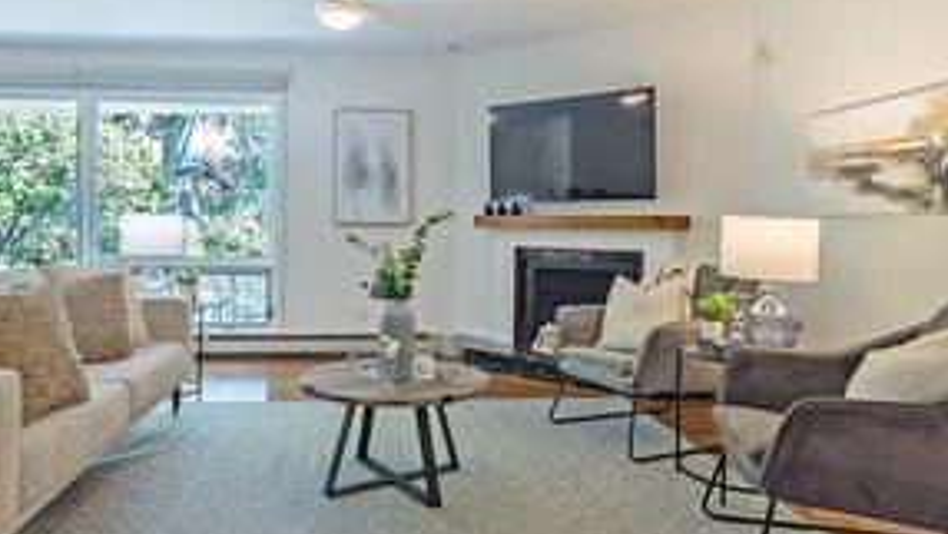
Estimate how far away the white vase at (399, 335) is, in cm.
325.4
